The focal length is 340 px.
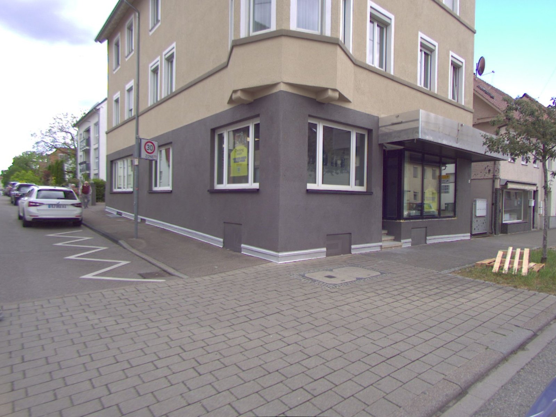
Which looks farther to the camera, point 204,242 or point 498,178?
point 498,178

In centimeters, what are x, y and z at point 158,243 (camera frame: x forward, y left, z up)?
(977, 332, -93)

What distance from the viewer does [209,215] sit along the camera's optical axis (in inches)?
394

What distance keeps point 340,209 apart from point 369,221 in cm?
126

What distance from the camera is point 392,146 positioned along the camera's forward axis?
1046 centimetres

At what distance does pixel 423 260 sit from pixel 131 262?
6.72m

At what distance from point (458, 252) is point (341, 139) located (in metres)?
4.58

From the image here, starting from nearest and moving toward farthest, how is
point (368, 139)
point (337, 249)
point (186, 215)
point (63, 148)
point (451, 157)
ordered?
point (337, 249) < point (368, 139) < point (186, 215) < point (451, 157) < point (63, 148)

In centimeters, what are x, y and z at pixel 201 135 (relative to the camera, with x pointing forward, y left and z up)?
(1033, 226, 210)

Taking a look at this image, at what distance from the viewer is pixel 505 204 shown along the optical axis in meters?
16.1

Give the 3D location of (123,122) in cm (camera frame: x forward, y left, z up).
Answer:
(1695, 745, 402)

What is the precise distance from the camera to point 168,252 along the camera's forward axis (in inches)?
339

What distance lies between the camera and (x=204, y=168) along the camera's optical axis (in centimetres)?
1024

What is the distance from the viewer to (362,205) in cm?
910

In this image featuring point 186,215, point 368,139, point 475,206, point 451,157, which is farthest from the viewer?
point 475,206

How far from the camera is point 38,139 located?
5384 centimetres

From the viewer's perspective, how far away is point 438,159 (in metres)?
13.8

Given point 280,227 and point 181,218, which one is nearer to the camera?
point 280,227

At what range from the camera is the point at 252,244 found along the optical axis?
8.28m

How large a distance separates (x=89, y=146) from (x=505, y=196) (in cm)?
4348

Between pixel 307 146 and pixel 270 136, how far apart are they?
0.87m

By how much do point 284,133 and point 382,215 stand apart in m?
5.02

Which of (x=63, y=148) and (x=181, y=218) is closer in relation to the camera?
(x=181, y=218)
